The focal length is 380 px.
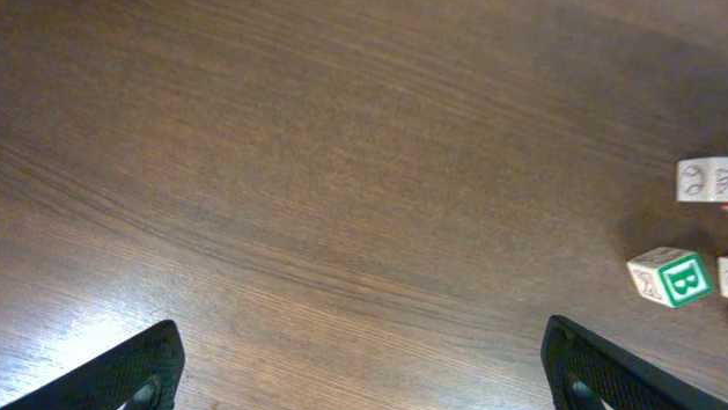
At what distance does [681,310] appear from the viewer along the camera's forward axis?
0.937 feet

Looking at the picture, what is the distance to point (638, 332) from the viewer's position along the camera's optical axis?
0.286 metres

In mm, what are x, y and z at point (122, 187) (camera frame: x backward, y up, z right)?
(-295, 14, -191)

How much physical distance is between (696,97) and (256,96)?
0.339 meters

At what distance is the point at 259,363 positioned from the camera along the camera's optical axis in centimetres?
29.4

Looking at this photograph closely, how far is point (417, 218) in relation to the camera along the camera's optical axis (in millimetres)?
290

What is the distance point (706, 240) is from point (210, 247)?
1.261ft

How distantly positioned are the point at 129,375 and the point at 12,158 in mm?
330

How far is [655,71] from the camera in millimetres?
285

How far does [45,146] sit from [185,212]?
0.408 ft

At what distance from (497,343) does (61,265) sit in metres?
0.348

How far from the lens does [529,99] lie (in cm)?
28.8

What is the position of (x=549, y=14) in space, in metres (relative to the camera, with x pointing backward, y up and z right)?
(-0.287, 0.147, 0.143)

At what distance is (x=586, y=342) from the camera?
0.078 m

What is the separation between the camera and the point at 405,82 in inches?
11.41

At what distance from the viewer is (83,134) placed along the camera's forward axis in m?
0.296

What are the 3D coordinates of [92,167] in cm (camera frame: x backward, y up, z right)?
(-29.6, 3.0, -21.5)

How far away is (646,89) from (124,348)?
35.8 centimetres
